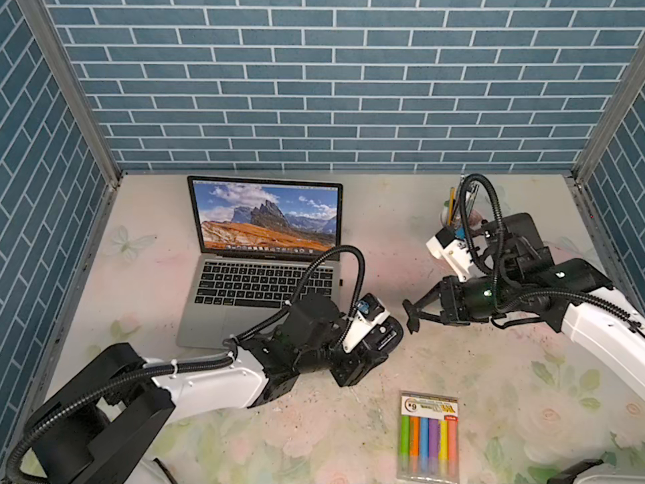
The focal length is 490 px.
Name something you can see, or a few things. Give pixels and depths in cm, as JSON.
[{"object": "silver laptop with mountain wallpaper", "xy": [254, 244], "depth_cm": 103.6}, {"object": "white fabric butterfly decoration", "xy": [118, 233], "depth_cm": 111.5}]
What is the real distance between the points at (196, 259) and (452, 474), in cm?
64.8
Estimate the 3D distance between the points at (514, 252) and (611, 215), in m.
0.689
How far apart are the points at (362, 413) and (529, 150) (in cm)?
76.3
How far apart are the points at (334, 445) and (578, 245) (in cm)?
69.3
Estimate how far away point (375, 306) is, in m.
0.740
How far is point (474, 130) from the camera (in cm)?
117.5
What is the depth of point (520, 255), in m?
0.624
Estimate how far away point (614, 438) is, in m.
0.841
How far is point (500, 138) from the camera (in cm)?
119.5
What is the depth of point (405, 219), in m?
1.156
